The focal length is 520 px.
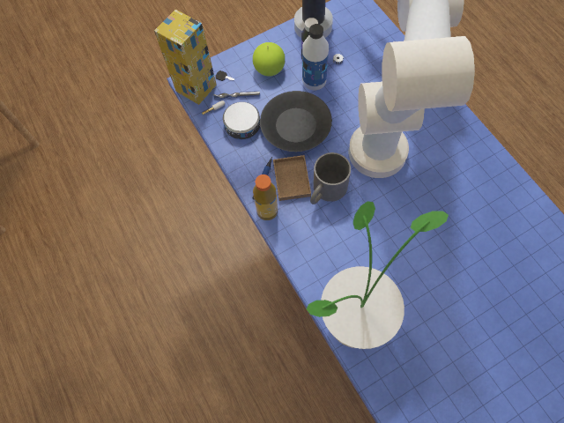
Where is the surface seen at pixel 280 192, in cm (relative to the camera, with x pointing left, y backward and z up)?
(0.3, -113.9, 4.1)

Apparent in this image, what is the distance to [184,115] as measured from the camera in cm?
215.4

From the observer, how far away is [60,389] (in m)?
1.734

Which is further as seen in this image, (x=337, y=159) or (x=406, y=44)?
(x=337, y=159)

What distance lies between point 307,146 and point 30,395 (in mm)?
1299

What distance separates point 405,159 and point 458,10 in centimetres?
31.2

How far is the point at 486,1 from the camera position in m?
2.348

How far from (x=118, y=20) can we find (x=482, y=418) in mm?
2196

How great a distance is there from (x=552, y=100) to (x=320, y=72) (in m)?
1.389

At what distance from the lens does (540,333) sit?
1.004m

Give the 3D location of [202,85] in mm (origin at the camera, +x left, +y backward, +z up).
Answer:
(185, -1208, 292)

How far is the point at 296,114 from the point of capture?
121.8 centimetres

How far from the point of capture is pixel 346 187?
3.630 ft

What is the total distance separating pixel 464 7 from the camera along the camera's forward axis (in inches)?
92.02

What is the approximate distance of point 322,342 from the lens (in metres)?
1.768

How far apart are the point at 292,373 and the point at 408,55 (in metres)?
1.273

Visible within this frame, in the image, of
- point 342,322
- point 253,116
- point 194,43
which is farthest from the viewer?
point 253,116

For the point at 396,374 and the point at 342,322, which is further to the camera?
the point at 396,374

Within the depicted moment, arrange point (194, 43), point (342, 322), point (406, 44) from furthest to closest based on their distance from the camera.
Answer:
point (194, 43)
point (342, 322)
point (406, 44)

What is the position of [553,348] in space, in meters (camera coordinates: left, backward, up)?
(-0.518, -0.992, -0.261)

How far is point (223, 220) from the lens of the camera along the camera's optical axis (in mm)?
1960

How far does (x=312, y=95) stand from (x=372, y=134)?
0.229m
